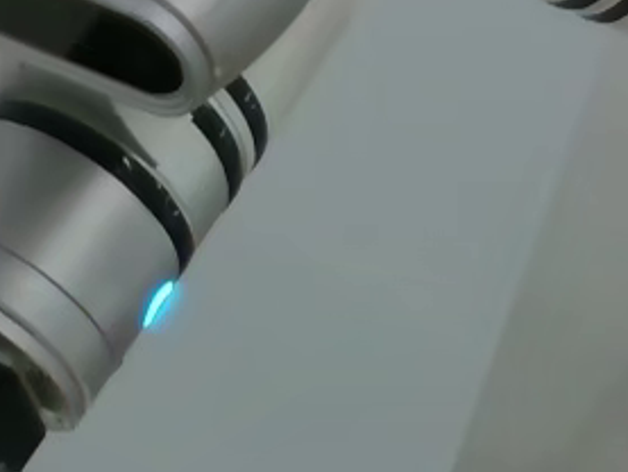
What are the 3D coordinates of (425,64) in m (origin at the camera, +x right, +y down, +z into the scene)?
(0.074, -0.114, 0.939)

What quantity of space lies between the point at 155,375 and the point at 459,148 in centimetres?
25.5

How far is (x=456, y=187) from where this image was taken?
0.933 meters

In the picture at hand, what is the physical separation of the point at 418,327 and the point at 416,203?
84 mm

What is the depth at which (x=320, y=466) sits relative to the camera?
3.012 feet

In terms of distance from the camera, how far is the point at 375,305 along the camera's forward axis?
0.928 m

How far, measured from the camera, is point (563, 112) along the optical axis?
0.937m

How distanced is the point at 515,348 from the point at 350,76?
83.8 cm

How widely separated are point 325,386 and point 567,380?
2.885ft

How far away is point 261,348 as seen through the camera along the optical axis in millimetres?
926

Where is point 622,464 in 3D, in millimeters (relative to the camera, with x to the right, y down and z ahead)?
(399, 295, 1777)

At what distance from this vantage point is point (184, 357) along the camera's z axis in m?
0.926

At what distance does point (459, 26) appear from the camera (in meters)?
0.940

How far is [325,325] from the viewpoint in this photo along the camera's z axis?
0.927 metres

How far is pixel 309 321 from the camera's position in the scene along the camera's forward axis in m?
0.927

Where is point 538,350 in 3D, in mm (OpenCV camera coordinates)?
(281, 144, 1724)
